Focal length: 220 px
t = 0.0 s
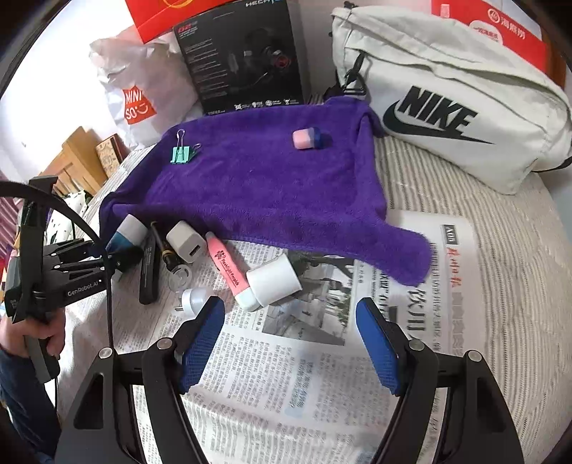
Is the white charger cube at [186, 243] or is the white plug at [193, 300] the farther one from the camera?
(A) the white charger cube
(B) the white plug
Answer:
A
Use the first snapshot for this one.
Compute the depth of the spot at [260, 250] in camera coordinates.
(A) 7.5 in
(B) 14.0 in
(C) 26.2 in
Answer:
A
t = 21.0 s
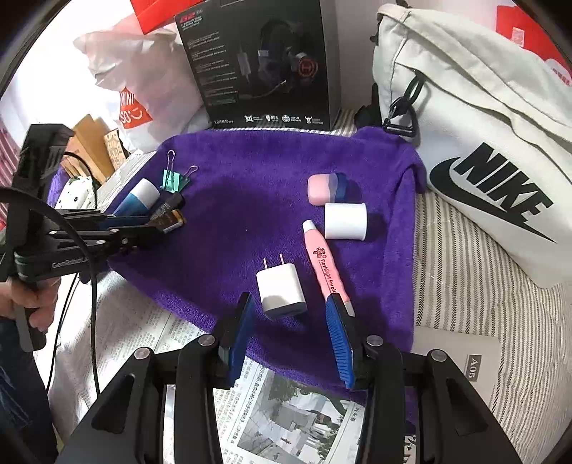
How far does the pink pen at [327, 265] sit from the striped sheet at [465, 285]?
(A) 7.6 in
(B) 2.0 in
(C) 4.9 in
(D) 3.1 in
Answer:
C
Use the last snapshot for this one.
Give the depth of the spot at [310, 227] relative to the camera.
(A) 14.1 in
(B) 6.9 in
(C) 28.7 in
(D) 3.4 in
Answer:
B
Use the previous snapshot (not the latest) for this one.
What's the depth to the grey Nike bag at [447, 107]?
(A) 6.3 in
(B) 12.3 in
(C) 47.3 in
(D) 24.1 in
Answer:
A
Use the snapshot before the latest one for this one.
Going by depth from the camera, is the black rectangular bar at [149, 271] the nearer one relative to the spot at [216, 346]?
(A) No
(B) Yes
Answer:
A
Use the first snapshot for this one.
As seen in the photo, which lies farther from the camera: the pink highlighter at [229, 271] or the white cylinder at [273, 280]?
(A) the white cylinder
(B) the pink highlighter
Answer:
B
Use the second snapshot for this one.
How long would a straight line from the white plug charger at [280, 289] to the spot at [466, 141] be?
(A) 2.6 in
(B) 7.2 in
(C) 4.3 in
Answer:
B
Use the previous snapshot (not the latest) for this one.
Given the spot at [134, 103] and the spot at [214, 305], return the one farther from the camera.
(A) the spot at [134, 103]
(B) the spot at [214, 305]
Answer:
A
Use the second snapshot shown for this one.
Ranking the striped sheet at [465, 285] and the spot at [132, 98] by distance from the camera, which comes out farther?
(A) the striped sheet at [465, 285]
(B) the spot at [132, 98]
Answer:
B
